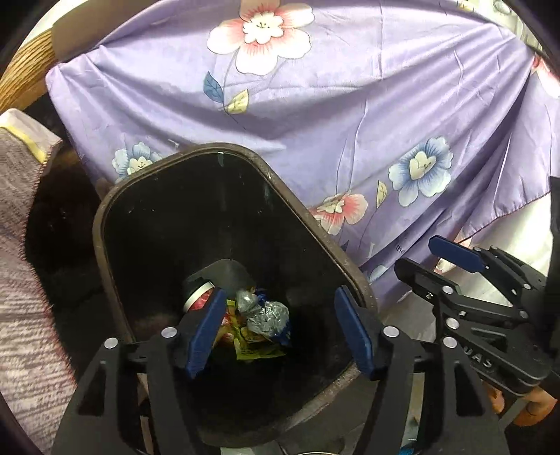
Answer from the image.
[request] the depth at the yellow wrapper at (248,346)?
A: 20.1 inches B: 12.8 inches
[reply] B
[request] Given pixel (299,336) and pixel (412,107), return the one closer to the camera.
A: pixel (412,107) B: pixel (299,336)
[reply] A
[request] Say the depth of pixel (359,230).
A: 74.6 inches B: 44.9 inches C: 27.0 inches D: 16.3 inches
[reply] D
[request] How far away does the red cup at (199,298) sit from the point where this was shot?
A: 56.2 inches B: 112.5 inches C: 28.0 inches D: 14.0 inches
[reply] D
[request] Estimate the camera's range to pixel (380,167).
A: 25.1 inches B: 12.7 inches
[reply] B
[request] Please tell me the depth of pixel (358,163) as seen from the camera.
A: 12.8 inches B: 6.6 inches
[reply] A
[request] What distance separates pixel (364,227) from the camera?
A: 15.7 inches B: 29.6 inches
[reply] A
[request] Along the viewing direction, how far away is pixel (417,231)?
A: 24.6 inches B: 4.1 inches C: 7.4 inches D: 13.5 inches
[reply] D
